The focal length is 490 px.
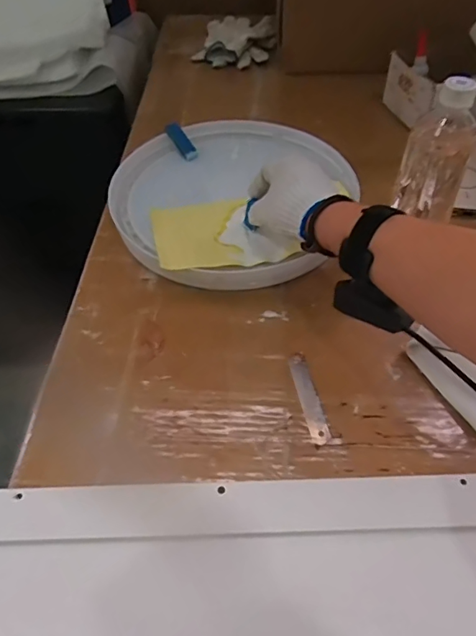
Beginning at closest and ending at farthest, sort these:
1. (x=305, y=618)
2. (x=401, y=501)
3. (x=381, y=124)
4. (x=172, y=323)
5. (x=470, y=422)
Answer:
(x=305, y=618) → (x=401, y=501) → (x=470, y=422) → (x=172, y=323) → (x=381, y=124)

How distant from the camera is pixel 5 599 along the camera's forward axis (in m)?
0.345

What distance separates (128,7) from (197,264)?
2.760ft

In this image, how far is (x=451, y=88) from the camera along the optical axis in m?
0.463

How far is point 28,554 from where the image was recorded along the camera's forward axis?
362mm

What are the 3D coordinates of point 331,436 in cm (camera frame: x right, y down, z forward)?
(8.2, 10.4, 42.9)

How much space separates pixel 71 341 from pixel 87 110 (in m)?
0.516

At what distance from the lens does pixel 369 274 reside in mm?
396

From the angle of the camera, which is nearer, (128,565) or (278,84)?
(128,565)

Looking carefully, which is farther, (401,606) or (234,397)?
(234,397)

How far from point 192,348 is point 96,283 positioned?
144mm

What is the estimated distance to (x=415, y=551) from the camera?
359 mm

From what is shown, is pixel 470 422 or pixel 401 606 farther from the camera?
pixel 470 422

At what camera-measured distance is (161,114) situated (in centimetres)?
80.8

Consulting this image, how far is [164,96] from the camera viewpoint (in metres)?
0.842

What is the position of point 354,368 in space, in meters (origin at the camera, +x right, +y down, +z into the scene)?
(0.114, 0.049, 0.478)

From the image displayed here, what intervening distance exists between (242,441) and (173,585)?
12.3 cm

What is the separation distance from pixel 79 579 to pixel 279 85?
0.797 m

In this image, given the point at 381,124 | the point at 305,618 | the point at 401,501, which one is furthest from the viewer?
the point at 381,124

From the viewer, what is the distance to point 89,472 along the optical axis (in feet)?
1.342

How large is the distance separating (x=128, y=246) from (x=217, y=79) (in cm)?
46.8

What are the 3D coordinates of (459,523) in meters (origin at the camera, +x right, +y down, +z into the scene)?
(0.168, 0.155, 0.371)

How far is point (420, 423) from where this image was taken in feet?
1.432
